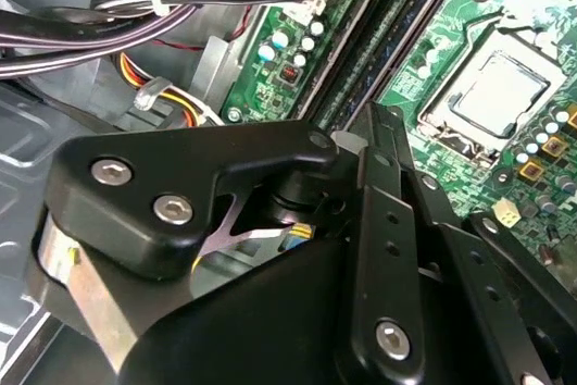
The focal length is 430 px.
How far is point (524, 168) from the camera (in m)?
0.235
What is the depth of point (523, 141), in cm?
23.3
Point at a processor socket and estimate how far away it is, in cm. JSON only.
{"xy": [501, 84], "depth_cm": 21.2}
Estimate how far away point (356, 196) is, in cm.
10.1
